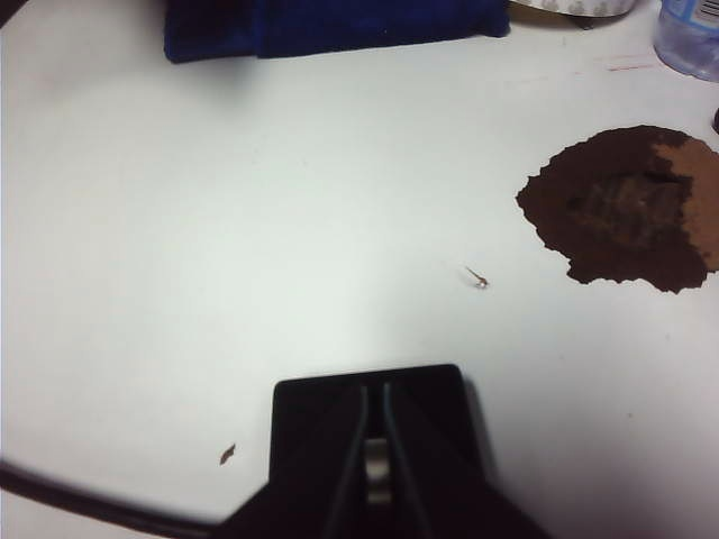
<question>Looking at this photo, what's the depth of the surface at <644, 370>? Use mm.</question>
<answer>141 millimetres</answer>
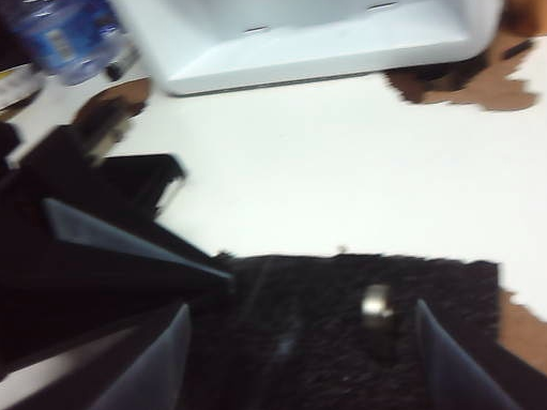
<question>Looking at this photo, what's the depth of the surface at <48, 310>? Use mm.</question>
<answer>157 millimetres</answer>
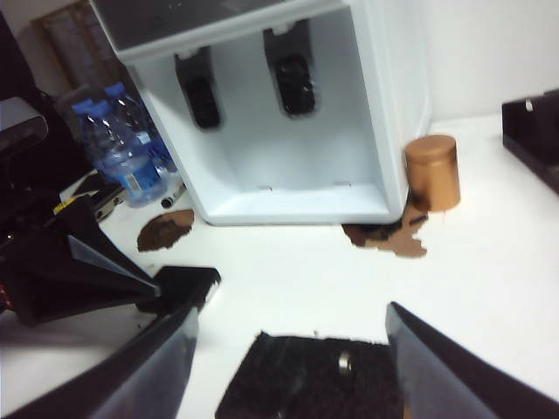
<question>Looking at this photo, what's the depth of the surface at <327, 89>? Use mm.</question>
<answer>365 millimetres</answer>
